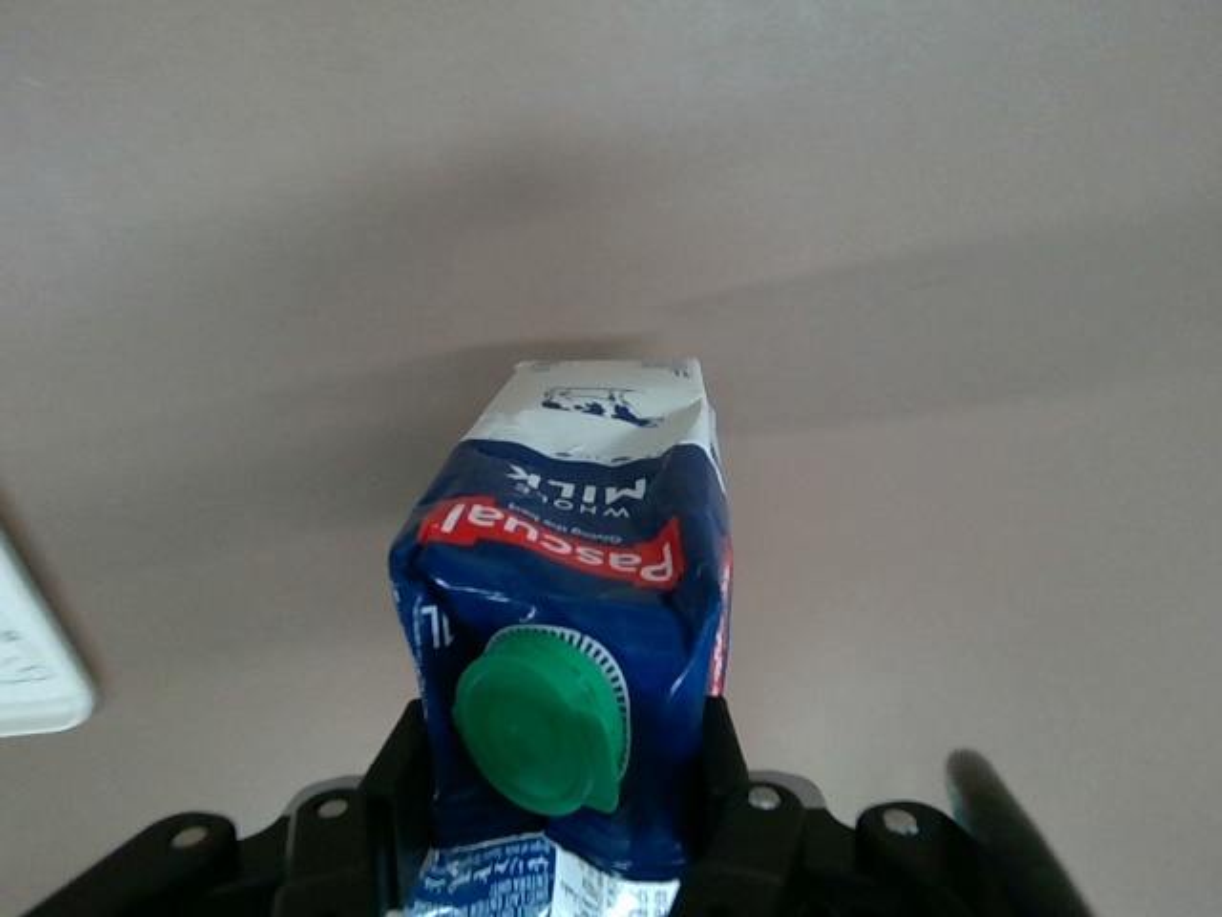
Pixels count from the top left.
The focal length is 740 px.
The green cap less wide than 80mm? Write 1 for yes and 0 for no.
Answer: 1
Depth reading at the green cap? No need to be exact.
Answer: 121mm.
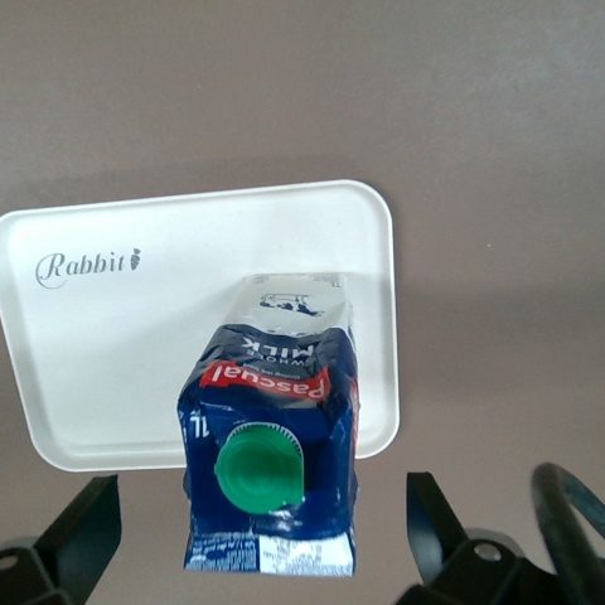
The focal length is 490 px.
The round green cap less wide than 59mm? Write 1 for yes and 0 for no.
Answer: 1
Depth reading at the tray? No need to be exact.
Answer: 388mm.
